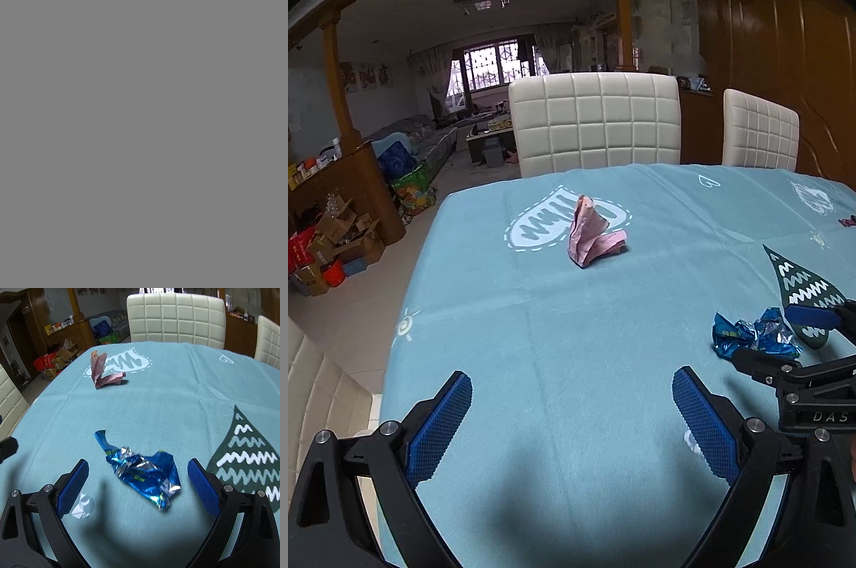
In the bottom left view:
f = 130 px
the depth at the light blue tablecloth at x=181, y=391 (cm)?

20.4cm

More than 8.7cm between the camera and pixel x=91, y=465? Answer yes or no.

yes

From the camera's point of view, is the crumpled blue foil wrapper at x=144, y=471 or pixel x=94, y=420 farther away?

pixel x=94, y=420

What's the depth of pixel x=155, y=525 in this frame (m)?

0.100m

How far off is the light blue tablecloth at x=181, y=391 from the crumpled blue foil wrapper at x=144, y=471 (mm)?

148mm

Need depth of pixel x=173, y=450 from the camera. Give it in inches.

5.7in

